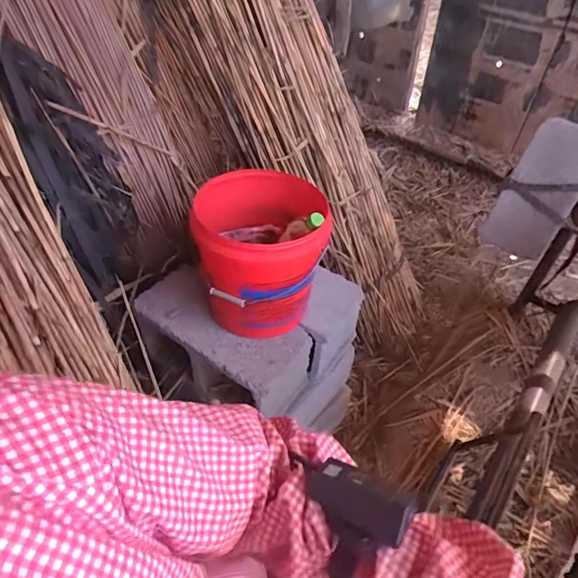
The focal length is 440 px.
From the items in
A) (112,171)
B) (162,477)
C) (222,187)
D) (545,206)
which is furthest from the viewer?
(545,206)

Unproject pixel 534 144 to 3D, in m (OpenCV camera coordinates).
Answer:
(0.745, -0.439, 1.346)

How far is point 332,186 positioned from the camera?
4.094ft

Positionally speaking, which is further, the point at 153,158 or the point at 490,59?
the point at 490,59

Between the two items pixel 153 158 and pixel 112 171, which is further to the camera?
pixel 153 158

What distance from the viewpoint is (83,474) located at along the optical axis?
0.220 meters

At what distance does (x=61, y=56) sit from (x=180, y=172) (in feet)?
1.297

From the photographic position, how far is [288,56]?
126.7 centimetres

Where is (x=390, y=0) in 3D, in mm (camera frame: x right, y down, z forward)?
(512, -1463, 2247)

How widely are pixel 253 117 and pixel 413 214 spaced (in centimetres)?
131.2

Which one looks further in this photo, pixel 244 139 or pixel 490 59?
pixel 490 59

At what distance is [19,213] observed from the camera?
0.757 meters

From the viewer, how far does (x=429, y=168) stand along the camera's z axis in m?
2.558

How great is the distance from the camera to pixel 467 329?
169.8 centimetres

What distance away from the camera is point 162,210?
1.283 m

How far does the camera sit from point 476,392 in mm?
1577

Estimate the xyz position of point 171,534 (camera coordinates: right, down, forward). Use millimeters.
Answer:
(-73, 153, 276)

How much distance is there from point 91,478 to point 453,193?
2443 millimetres

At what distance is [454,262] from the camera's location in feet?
6.430

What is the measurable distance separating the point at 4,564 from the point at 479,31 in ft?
9.177

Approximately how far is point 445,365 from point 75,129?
4.538 feet

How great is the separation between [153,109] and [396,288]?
92.5cm

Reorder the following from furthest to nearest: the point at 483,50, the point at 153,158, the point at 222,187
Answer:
the point at 483,50, the point at 153,158, the point at 222,187
